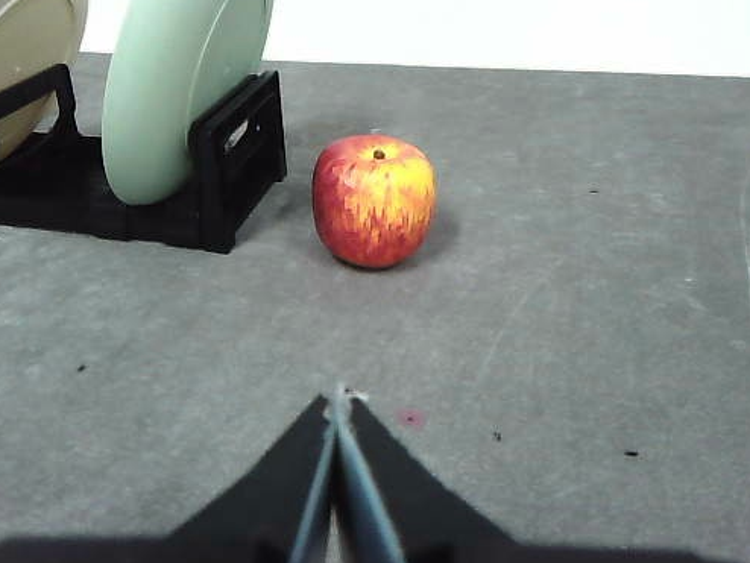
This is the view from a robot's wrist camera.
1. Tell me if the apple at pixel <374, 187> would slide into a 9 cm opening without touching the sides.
yes
